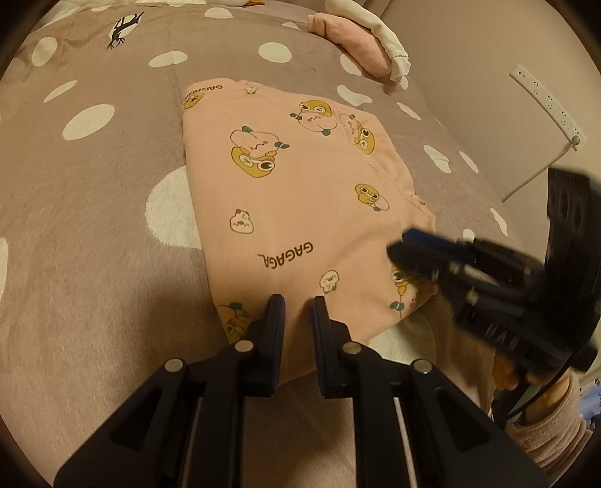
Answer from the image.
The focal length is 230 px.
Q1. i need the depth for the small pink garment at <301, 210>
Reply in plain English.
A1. The small pink garment at <301, 210> appears at a camera distance of 136 mm.

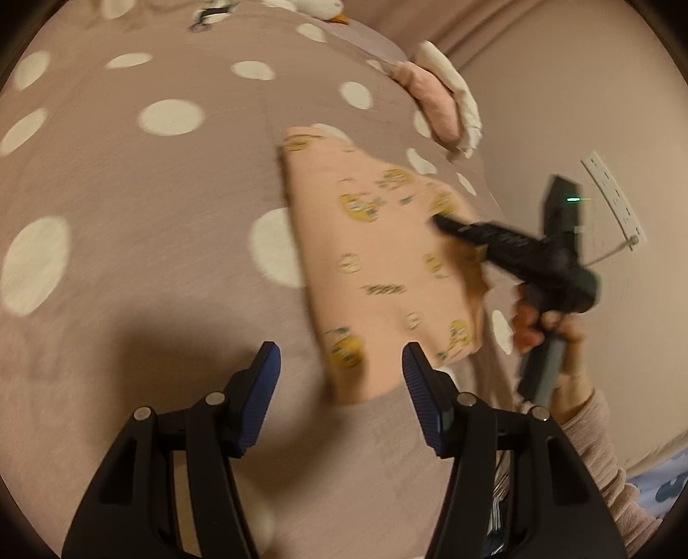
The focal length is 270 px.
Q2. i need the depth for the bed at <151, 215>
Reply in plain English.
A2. The bed at <151, 215> appears at a camera distance of 144 mm.

